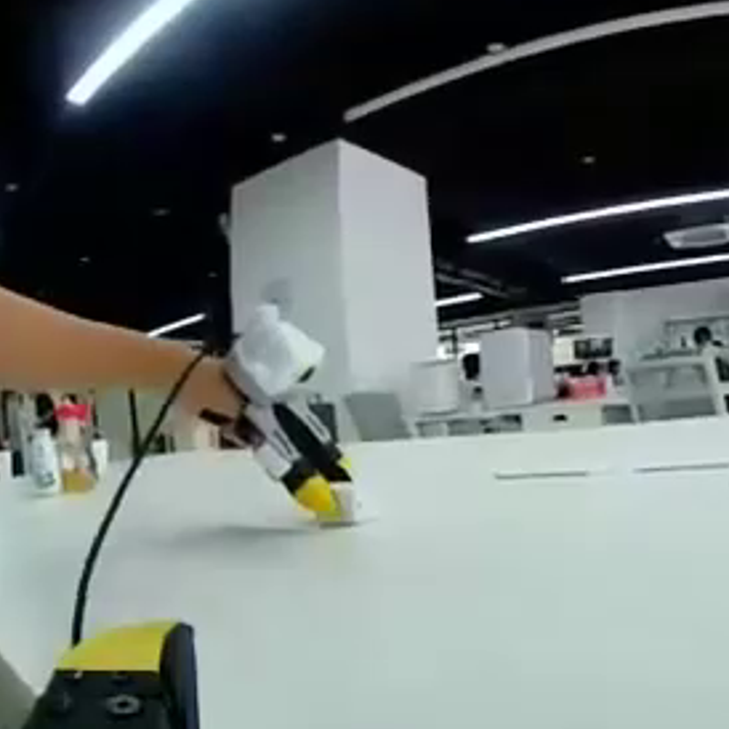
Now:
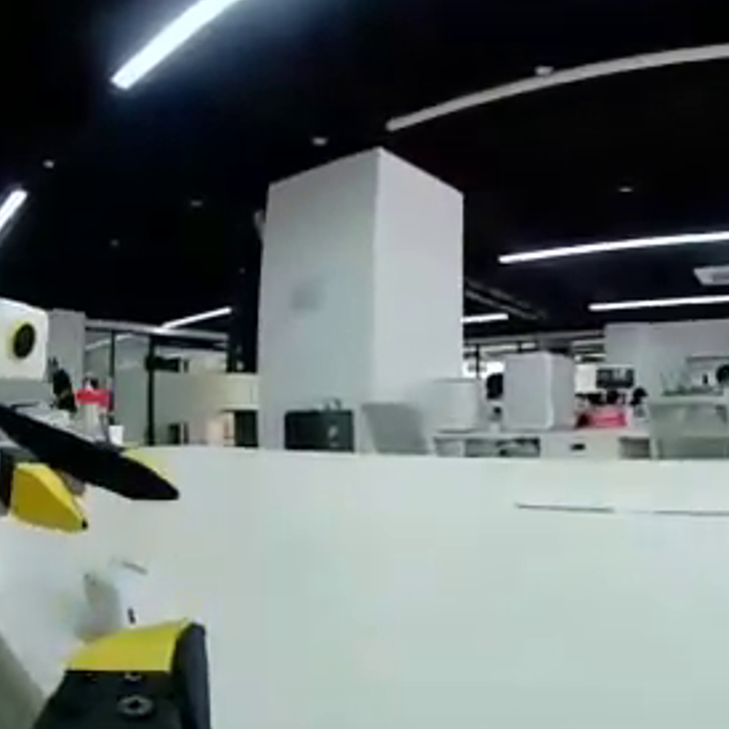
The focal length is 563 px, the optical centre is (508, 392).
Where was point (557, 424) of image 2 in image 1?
[538, 398]
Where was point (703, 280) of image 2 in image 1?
[674, 244]
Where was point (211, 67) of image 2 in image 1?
[165, 74]
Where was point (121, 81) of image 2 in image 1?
[83, 89]
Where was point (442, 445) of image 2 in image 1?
[425, 428]
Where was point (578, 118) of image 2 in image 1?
[535, 93]
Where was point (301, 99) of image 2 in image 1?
[257, 98]
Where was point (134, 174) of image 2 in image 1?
[97, 188]
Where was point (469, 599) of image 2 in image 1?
[451, 568]
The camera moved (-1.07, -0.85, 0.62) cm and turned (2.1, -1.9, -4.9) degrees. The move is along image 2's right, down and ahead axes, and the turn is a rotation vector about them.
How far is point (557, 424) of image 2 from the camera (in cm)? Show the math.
Same point in image 1: (538, 398)
Lens distortion: small
Corrected for the turn = (538, 398) rotated by (-2.1, 1.9, 4.9) degrees = (555, 422)
Shift in x = 555 - 557 = -2 px, too small to triangulate
Depth by eye ~ 287.5 cm
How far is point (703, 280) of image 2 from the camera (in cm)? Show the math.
Same point in image 1: (674, 244)
Lens distortion: too large to triangulate
Depth by eye ~ 527.6 cm
